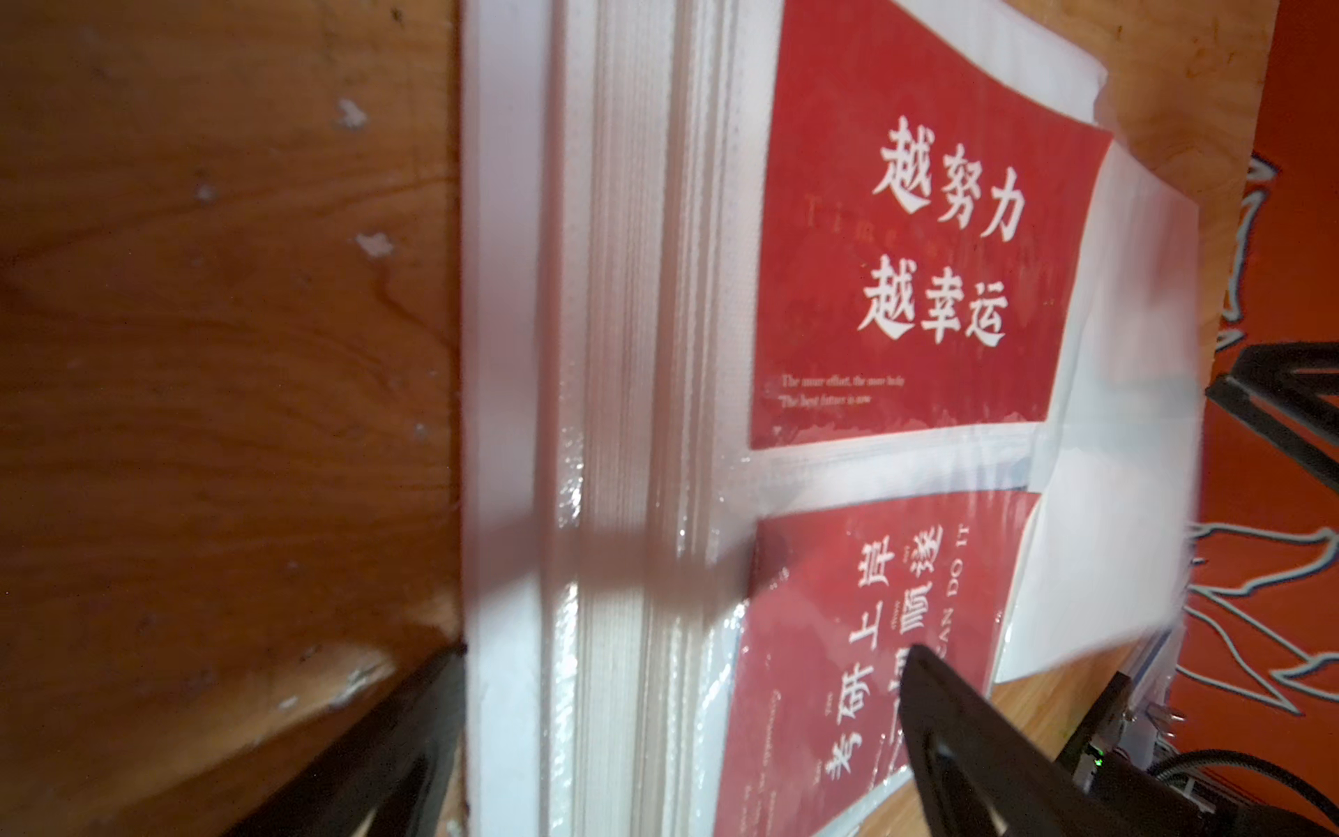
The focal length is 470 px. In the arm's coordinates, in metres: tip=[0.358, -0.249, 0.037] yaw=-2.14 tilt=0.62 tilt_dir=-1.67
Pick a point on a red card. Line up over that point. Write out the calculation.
Red card: pixel (932, 181)
Spot straight below the gripper: (635, 631)
Error right in the picture ≈ 0.075 m
Error up in the picture ≈ 0.097 m
Picture right, in the arm's axes = (cos(yaw), sin(yaw)) = (cos(-2.14), sin(-2.14)) = (-0.539, -0.842)
Picture up, in the arm's axes = (-sin(yaw), cos(yaw)) = (0.842, -0.539)
Move = error right · picture right + error up · picture up = 0.075 · (-0.539, -0.842) + 0.097 · (0.842, -0.539) = (0.041, -0.115) m
Target = tip + move = (0.358, -0.249) + (0.041, -0.115) = (0.399, -0.364) m
Distance to move = √(0.041² + (-0.115)²) = 0.122 m
Lined up before the move (within 0.02 m)? 0.122 ≥ 0.02, so no
